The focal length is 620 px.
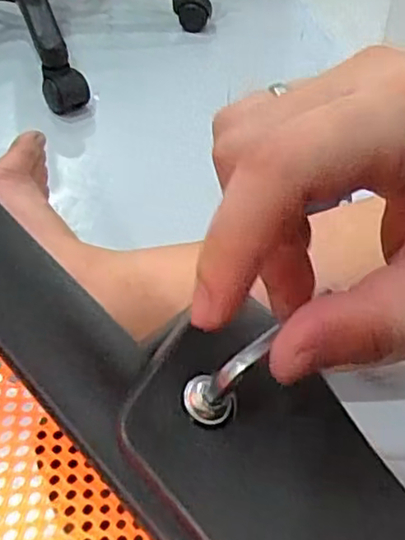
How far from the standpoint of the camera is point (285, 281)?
16.0cm

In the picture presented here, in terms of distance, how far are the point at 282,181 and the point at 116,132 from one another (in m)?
0.694

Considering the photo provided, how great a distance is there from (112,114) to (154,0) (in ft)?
1.054

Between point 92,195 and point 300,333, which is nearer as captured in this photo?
point 300,333

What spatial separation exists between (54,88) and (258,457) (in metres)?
0.706

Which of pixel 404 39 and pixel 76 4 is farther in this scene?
pixel 76 4

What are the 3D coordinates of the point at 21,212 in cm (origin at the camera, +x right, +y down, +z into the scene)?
(-15.2, -4.9, 53.0)

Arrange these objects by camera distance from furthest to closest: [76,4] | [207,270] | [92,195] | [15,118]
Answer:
[76,4] > [15,118] > [92,195] > [207,270]

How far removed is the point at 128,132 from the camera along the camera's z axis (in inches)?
31.27

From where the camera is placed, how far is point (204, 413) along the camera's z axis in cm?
15.6

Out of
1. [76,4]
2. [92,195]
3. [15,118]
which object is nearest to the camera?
[92,195]

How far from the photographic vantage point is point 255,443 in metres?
0.158

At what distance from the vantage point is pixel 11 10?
3.250ft

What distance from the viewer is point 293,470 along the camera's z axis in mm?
156

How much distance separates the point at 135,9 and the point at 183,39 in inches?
5.19

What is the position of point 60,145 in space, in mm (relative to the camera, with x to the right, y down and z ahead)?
(-171, -152, 750)

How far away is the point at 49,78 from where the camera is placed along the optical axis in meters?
0.770

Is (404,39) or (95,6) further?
(95,6)

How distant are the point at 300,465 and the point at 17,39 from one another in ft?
2.999

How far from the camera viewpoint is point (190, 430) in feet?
0.504

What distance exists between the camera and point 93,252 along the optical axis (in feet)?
1.716

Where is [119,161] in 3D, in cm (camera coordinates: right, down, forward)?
(-10.1, -13.3, 75.5)

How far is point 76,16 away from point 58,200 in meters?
0.491
